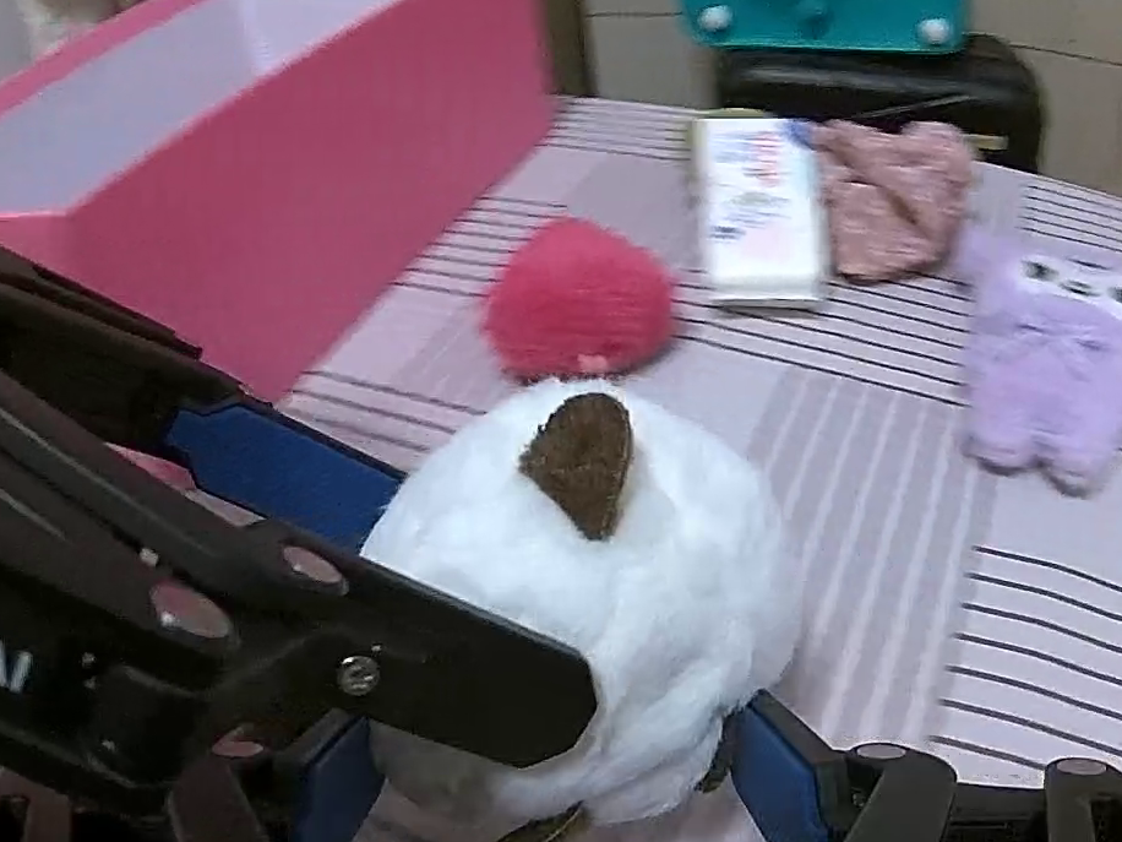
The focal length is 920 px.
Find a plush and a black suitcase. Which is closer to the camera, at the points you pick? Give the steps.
Plush: at (591, 516), depth ≈ 13.1 cm
Black suitcase: at (985, 91), depth ≈ 74.9 cm
Compare the depths: 13.1 < 74.9
Answer: plush
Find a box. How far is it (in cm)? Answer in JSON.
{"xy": [237, 157], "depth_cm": 25.6}
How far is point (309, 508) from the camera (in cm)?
16.2
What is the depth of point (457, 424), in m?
0.289
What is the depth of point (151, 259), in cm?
23.9
